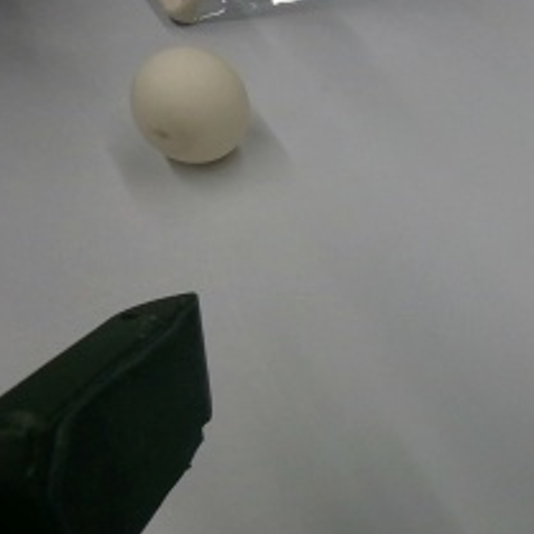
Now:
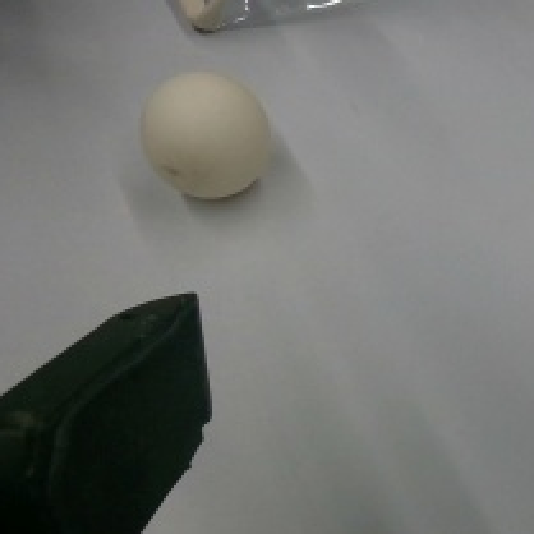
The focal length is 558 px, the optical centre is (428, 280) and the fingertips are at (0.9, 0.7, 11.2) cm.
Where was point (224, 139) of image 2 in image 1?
[209, 106]
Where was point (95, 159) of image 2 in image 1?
[86, 133]
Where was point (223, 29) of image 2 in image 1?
[200, 22]
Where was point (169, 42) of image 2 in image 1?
[150, 33]
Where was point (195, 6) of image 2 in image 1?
[173, 1]
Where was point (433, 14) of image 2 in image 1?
[394, 9]
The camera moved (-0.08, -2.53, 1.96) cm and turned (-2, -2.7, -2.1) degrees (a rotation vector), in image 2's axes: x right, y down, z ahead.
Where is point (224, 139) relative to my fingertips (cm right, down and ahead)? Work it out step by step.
Same point in image 1: (209, 106)
Lens distortion: small
Without the rotation = (209, 106) rotated by (2, 2.7, 2.1) degrees = (243, 80)
Disparity in y = 80 − 139 = -59 px
Pixels from centre = 80 − 280 = -200 px
Depth = (focal length × move down − pixels from centre × move ahead) / disparity = (558 × (-2.53) − (-200) × 1.96) / (-59) = (-1411.74 − (-392)) / (-59) = -1019.74 / (-59) = 17.3 cm
Right of the camera = (x − centre x) × depth / focal length = (224 − 428) × 17.3 / 558 = -6.3 cm
Down from the camera = (y − centre y) × depth / focal length = (139 − 280) × 17.3 / 558 = -4.4 cm
From the fingertips = (right, down, depth) − fingertips = (-6.3, -4.4, 17.3) − (0.9, 0.7, 11.2) = (-7.2, -5.1, 6.1) cm
If I closed now, would that point be between the fingertips? no
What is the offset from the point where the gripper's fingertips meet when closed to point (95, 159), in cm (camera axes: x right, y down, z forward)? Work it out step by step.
Same point in image 1: (86, 133)
Lens distortion: small
Without the rotation = (86, 133) rotated by (2, 2.7, 2.1) degrees = (124, 104)
Disparity in y = 104 − 159 = -55 px
Pixels from centre = 104 − 280 = -176 px
Depth = (focal length × move down − pixels from centre × move ahead) / disparity = (558 × (-2.53) − (-176) × 1.96) / (-55) = (-1411.74 − (-344.96)) / (-55) = -1066.78 / (-55) = 19.4 cm
Right of the camera = (x − centre x) × depth / focal length = (95 − 428) × 19.4 / 558 = -11.6 cm
Down from the camera = (y − centre y) × depth / focal length = (159 − 280) × 19.4 / 558 = -4.2 cm
From the fingertips = (right, down, depth) − fingertips = (-11.6, -4.2, 19.4) − (0.9, 0.7, 11.2) = (-12.5, -4.9, 8.2) cm
If I closed now, would that point be between the fingertips? no
